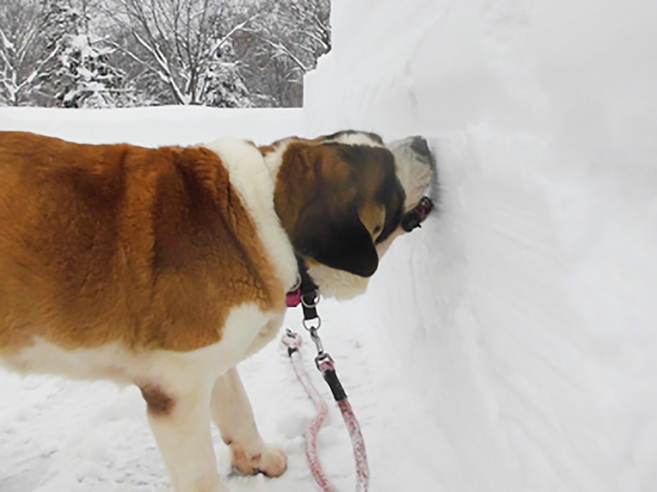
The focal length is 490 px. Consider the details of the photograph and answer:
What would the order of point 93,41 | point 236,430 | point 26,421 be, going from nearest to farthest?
point 236,430, point 26,421, point 93,41

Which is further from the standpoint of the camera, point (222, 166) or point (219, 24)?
point (219, 24)

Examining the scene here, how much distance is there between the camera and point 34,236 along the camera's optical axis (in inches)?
67.1

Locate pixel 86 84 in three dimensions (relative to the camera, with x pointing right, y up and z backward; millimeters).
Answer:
(-10815, 7240, -22328)

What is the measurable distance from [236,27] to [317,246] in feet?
88.5

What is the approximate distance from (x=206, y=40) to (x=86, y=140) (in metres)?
18.5

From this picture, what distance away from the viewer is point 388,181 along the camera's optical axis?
1.84 meters

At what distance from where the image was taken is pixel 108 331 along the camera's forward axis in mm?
1748

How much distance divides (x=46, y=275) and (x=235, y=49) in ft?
92.7

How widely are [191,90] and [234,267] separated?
2690 centimetres

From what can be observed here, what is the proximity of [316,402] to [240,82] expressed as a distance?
2664 centimetres

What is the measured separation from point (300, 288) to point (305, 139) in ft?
2.18

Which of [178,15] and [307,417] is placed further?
[178,15]

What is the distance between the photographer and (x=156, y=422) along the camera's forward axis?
177 cm

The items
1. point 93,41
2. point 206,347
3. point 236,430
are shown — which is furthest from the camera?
point 93,41

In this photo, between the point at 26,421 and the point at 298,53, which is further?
the point at 298,53

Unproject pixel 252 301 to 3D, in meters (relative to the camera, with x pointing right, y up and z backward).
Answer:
(-0.27, -0.20, -1.75)

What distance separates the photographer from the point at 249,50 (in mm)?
27527

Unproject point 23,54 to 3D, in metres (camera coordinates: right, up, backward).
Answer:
(-16.07, 10.12, -26.49)

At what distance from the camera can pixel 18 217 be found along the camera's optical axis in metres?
1.71

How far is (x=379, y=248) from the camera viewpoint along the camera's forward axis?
1.98 metres

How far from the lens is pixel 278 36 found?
26.5 metres

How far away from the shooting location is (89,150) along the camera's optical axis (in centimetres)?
194
